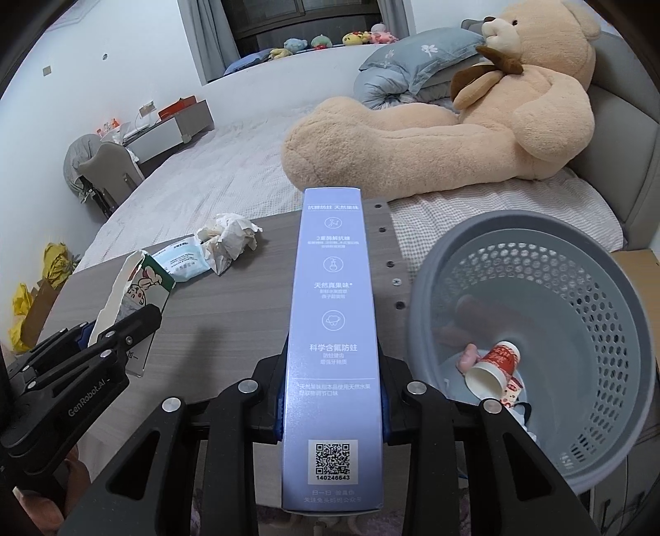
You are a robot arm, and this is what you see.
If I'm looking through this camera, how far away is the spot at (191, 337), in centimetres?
Maybe 21.3 cm.
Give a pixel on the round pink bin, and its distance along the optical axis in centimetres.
The camera can't see the round pink bin from here.
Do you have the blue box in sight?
yes
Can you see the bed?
yes
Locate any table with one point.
(231, 305)
